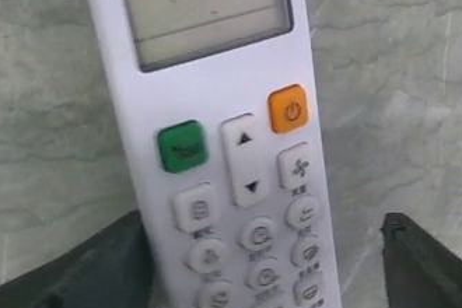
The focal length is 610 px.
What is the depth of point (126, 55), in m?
0.115
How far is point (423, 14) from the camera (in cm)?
16.8
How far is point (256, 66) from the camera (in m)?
0.129
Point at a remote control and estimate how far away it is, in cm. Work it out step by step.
Location: (221, 115)
Opposite edges: (118, 119), (314, 91)
Size in pixels = sqrt((314 - 118)^2 + (119 - 91)^2) = 198 px
Real size ≈ 4.3 cm
Depth = focal length * real size / size in pixels = 610 * 4.3 / 198 = 13.2 cm
